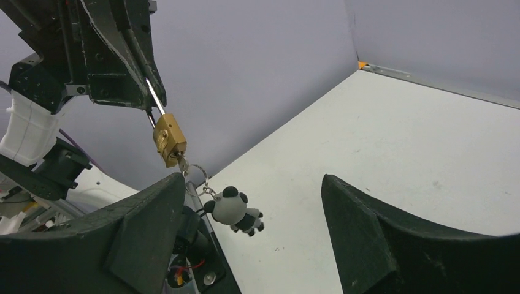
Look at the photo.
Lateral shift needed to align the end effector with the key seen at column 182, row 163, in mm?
About 50 mm left.
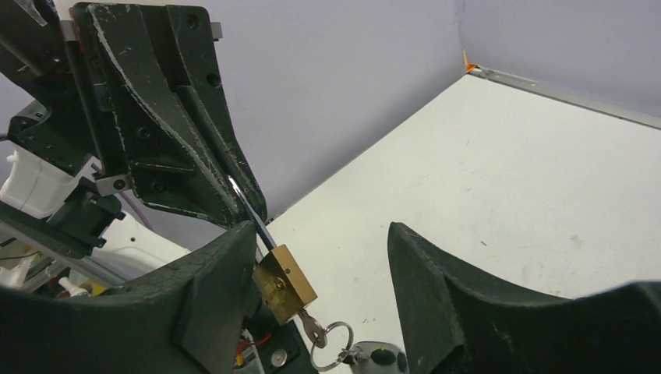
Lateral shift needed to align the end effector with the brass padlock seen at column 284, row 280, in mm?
About 14 mm left.
